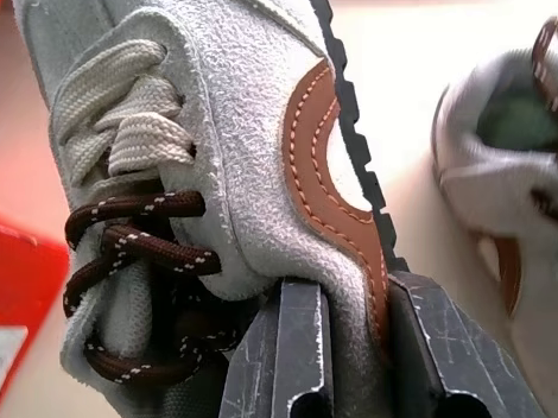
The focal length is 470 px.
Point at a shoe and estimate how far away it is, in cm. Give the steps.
Pixel: (209, 178)
Opposite edges: (70, 245), (370, 204)
Size in the image = √((370 − 70)² + (245 − 204)²) = 303 px
True size ≈ 5.7 cm
Distance from the camera = focal length × true size ÷ size in the image = 470 × 5.7 ÷ 303 = 8.8 cm
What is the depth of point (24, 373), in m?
0.21
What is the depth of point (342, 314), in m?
0.08
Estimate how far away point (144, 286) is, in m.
0.09
